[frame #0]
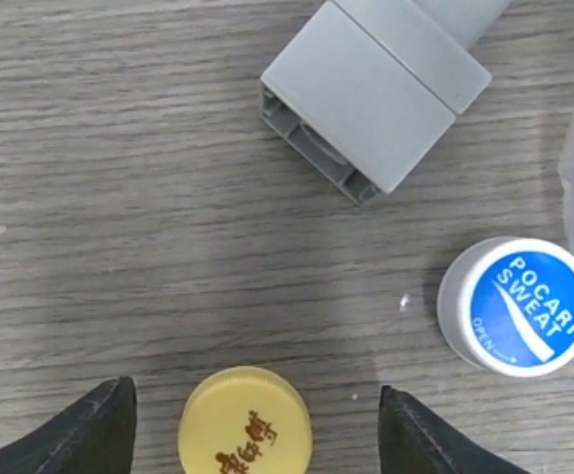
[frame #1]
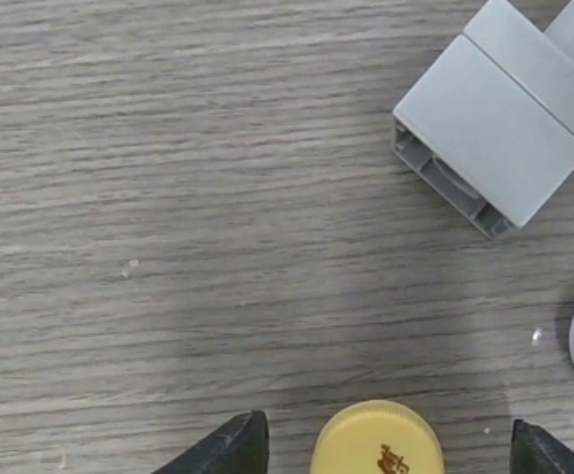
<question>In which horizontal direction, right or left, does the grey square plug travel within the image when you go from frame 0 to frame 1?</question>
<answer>right</answer>
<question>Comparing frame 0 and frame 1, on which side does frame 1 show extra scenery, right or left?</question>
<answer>left</answer>
